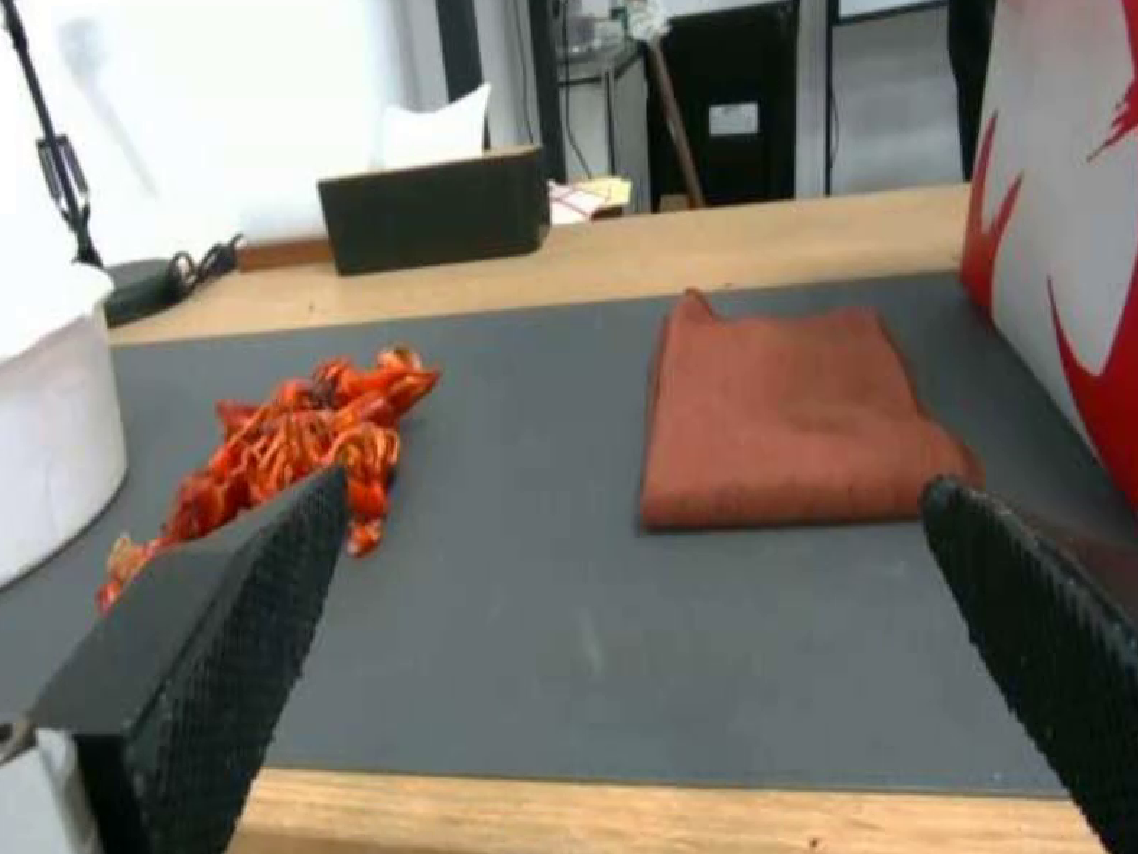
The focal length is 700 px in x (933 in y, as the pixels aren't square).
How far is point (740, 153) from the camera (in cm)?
266.1
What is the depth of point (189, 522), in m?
0.357
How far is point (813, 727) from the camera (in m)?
0.235
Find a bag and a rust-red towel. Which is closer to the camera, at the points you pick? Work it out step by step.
Bag: pixel (1112, 263), depth ≈ 29.4 cm
Rust-red towel: pixel (784, 422), depth ≈ 35.6 cm
Compare the depths: 29.4 < 35.6
Closer to the camera: bag
